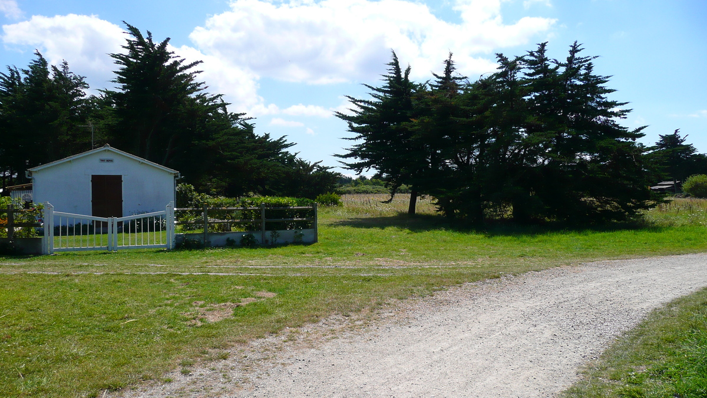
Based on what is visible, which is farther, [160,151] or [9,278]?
[160,151]

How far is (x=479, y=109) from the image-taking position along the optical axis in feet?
77.5

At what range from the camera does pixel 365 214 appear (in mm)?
30234

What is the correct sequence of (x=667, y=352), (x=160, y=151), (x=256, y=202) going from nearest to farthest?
1. (x=667, y=352)
2. (x=256, y=202)
3. (x=160, y=151)

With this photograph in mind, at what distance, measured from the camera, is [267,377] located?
4.22 m

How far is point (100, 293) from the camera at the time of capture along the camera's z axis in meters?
7.09

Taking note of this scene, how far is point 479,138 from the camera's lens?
80.1 feet

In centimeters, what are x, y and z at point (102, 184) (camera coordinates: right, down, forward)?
(-1074, -63, 1870)

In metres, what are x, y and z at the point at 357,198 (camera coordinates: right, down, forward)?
(0.43, -0.07, 49.09)

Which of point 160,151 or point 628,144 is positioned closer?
point 628,144

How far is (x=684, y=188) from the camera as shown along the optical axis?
143 ft

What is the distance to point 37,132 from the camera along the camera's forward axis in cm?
3253

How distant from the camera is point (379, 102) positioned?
30.5m

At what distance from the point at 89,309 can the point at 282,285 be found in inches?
120

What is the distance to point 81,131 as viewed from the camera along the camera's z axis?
34531mm

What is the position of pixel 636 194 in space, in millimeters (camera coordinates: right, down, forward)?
(13409, -223, 20719)

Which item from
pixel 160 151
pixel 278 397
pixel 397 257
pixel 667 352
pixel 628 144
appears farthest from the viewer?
pixel 160 151

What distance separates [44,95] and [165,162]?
11.7 metres

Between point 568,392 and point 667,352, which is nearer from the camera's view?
point 568,392

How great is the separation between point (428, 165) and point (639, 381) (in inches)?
928

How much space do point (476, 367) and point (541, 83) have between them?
20950mm

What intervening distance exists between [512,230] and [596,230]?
367cm

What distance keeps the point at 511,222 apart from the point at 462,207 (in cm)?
269
